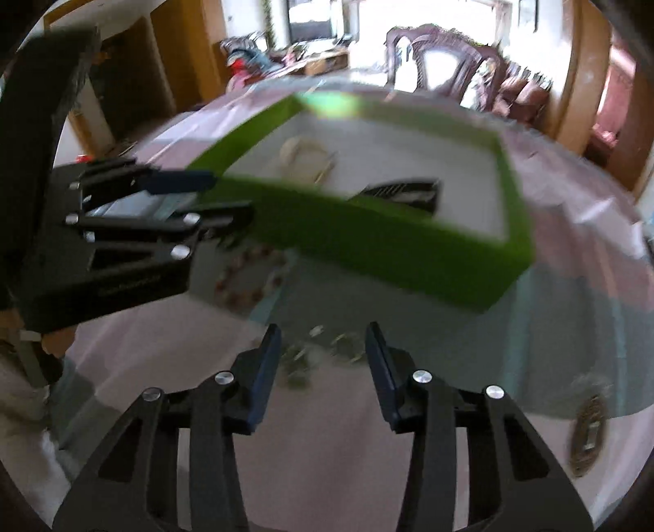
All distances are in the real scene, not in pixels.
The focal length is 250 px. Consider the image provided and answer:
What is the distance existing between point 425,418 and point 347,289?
0.137 m

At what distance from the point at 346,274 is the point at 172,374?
0.526 feet

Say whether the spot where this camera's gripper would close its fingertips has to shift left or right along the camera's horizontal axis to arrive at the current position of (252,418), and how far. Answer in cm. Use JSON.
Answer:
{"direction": "left", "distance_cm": 2.2}

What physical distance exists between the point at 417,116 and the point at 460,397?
0.294 metres

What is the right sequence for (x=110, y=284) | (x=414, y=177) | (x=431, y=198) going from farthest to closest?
(x=414, y=177) → (x=431, y=198) → (x=110, y=284)

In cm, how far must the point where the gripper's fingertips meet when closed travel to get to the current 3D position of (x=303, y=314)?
5.5

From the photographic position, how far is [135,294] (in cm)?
7.3

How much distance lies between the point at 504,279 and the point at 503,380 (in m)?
0.077

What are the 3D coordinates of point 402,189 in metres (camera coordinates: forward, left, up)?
(0.234, -0.079, 0.077)

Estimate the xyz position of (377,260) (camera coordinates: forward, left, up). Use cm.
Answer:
(17.5, -3.8, 0.4)

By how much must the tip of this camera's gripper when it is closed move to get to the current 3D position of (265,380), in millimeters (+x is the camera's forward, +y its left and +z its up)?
(-45, 22, -5)

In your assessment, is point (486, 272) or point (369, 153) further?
point (369, 153)

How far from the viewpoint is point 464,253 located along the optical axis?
0.134 metres

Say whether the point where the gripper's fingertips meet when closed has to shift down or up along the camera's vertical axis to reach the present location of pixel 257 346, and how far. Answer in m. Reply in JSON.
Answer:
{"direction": "down", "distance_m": 0.020}

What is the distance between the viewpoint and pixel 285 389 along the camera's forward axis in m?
0.150

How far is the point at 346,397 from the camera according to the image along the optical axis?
0.478 feet

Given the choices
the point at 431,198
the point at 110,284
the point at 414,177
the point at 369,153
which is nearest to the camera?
the point at 110,284

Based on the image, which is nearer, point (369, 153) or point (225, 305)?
point (225, 305)

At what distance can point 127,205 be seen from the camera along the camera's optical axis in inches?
11.63

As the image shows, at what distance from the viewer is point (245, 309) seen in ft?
0.613

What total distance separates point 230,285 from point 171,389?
0.328ft

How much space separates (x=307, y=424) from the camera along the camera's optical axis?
0.136m

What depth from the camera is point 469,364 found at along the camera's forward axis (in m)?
0.149

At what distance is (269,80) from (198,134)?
0.377 m

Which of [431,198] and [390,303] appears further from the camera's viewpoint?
[431,198]

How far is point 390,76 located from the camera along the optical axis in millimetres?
716

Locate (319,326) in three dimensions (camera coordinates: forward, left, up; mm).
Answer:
(176, 3, -42)
